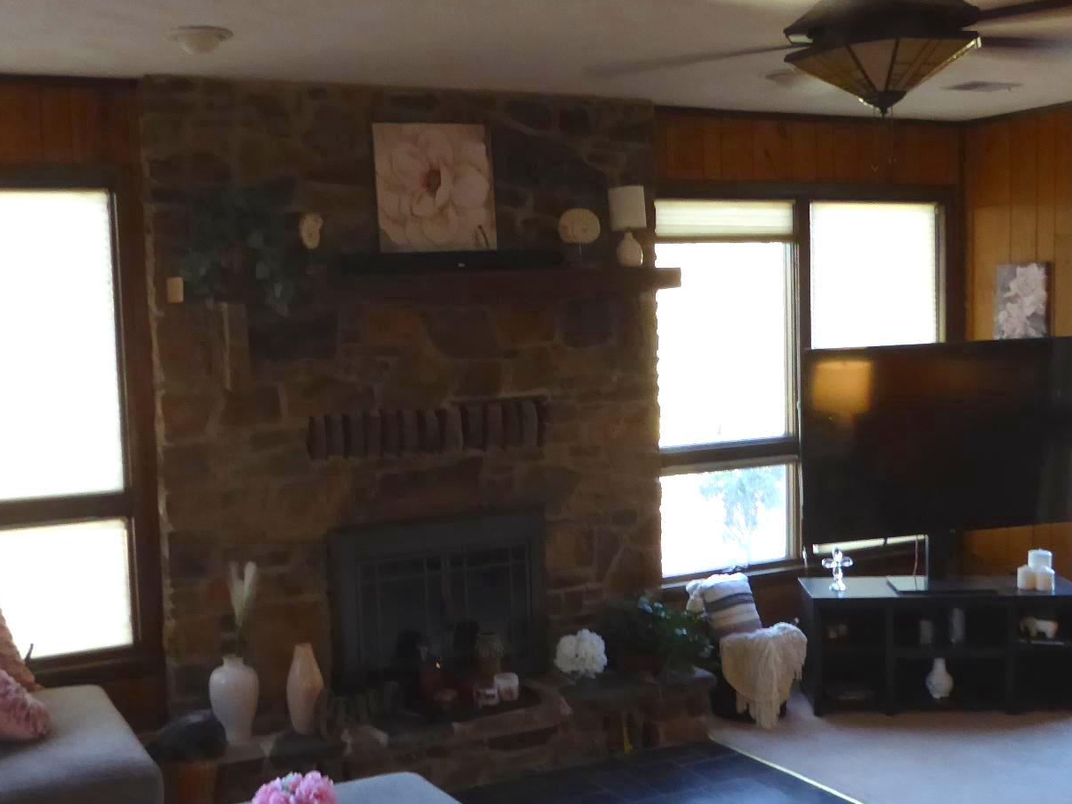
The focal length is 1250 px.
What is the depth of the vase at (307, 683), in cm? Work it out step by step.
Edges: (305, 642), (305, 735)
True span: about 31.4 cm
Span in the image = 735 - 642 = 93 px
Distance from the camera = focal length * true span / span in the image = 1250 * 31.4 / 93 = 422.0 cm
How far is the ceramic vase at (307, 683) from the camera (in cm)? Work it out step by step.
Edges: (304, 642), (304, 734)
True span: about 31.3 cm
Span in the image = 734 - 642 = 92 px
Distance from the camera = focal length * true span / span in the image = 1250 * 31.3 / 92 = 425.3 cm
